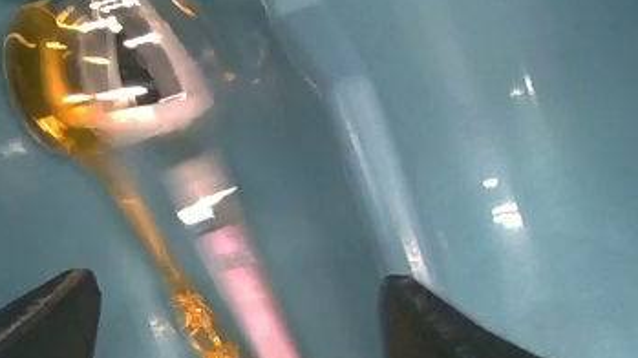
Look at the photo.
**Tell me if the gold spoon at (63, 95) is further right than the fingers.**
no

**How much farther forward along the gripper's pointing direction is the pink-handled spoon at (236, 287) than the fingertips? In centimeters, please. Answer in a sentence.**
Only counting the approach direction, the pink-handled spoon at (236, 287) is forward of the fingertip plane by 5.7cm.

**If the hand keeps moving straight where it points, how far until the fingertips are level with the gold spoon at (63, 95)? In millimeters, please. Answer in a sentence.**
The forward offset of the gold spoon at (63, 95) from the gripper's fingertips along the tool axis is 97mm.

